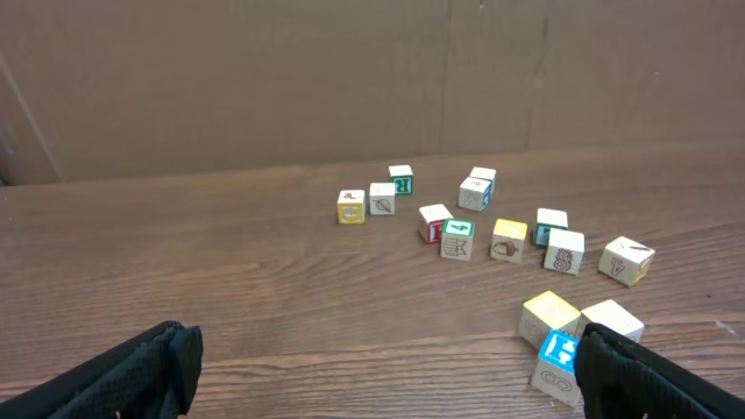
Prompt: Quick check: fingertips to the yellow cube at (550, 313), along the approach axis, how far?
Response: 0.147 metres

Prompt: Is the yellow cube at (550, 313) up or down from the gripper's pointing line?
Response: down

